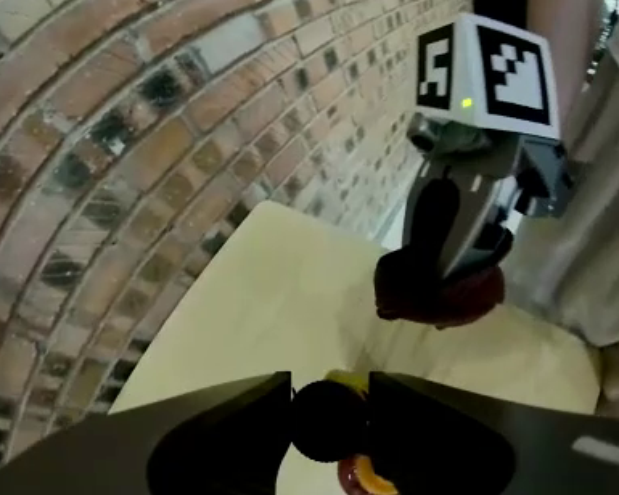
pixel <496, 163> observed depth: 11.8 centimeters.
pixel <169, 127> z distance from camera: 28.9 centimeters.
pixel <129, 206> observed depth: 28.8 centimeters.
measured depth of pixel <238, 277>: 39.9 centimeters.
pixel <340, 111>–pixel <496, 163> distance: 53.2 centimeters.
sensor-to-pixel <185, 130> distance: 30.9 centimeters.
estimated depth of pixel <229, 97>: 33.6 centimeters.
